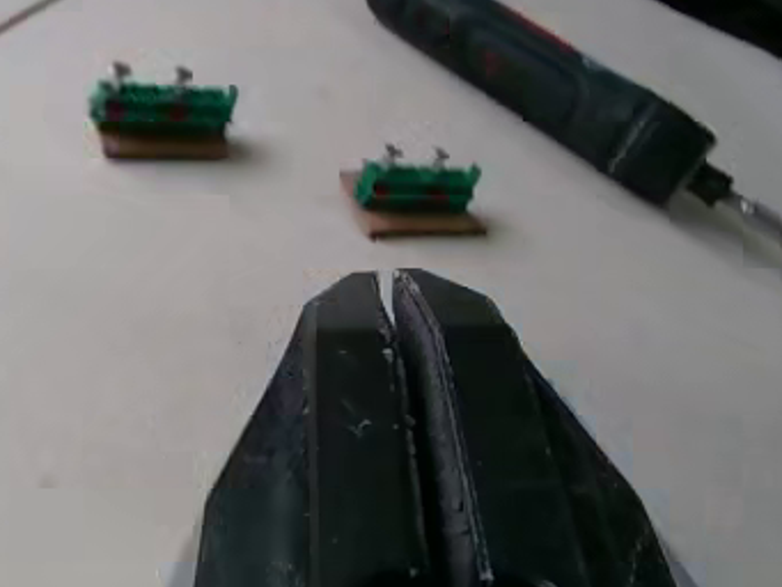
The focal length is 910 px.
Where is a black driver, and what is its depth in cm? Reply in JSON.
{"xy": [544, 108], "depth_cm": 38.3}
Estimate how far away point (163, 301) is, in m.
0.25
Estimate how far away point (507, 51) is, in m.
0.38
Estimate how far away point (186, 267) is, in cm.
26.5
